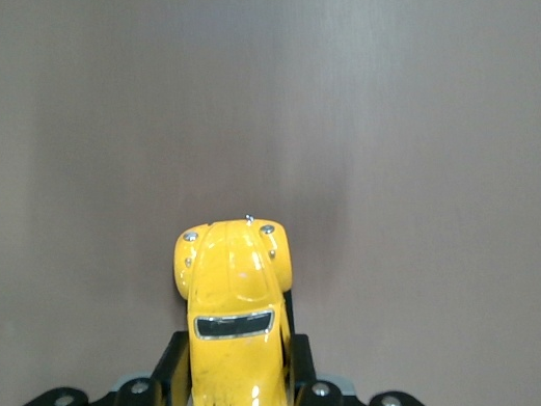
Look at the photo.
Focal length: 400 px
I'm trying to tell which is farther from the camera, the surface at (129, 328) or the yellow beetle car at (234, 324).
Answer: the surface at (129, 328)
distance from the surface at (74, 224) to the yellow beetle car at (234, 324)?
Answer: 8.7 cm
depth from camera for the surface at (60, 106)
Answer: 17.5 cm
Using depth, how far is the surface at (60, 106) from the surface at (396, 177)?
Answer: 15.2 cm
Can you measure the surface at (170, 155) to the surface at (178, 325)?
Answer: 7.6 cm
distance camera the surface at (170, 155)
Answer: 17.7 cm
